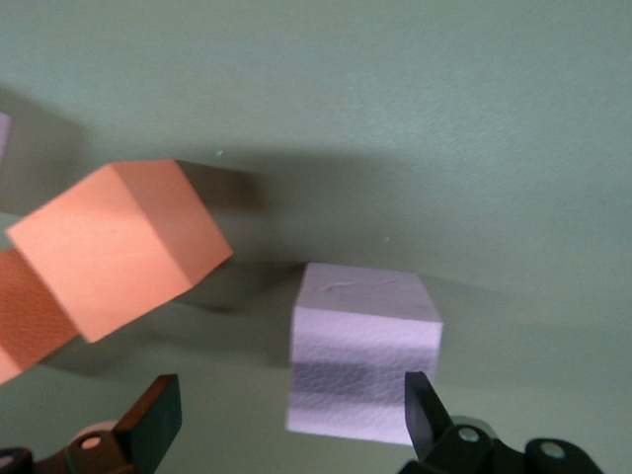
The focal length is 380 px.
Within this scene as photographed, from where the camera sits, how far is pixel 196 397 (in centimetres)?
24.3

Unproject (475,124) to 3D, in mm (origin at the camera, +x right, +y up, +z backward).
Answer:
(81, 58, -195)

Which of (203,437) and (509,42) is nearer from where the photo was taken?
(509,42)

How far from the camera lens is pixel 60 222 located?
0.541 feet

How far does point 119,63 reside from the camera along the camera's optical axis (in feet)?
0.663

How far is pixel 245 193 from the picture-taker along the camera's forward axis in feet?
0.698

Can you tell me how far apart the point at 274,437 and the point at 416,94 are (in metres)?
0.223

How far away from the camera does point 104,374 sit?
24.6cm

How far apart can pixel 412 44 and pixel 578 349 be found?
0.626 feet

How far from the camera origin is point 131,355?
24.1 cm

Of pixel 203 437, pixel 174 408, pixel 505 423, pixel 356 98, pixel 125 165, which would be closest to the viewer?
pixel 174 408

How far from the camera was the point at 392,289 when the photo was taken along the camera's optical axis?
0.187 m

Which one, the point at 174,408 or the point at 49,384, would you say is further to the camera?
the point at 49,384

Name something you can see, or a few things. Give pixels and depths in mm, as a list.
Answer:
- pale pink block (359, 350): 159 mm

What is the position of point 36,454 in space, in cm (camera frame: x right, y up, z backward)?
(-19.6, -15.0, -26.4)

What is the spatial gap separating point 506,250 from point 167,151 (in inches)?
7.63

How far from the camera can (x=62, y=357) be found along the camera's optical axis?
9.69 inches
